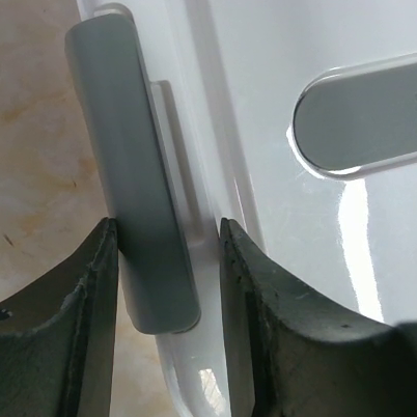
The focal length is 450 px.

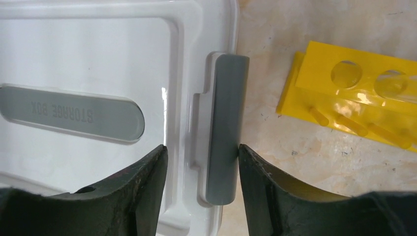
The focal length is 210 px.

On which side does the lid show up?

left

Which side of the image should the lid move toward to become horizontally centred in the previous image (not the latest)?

left

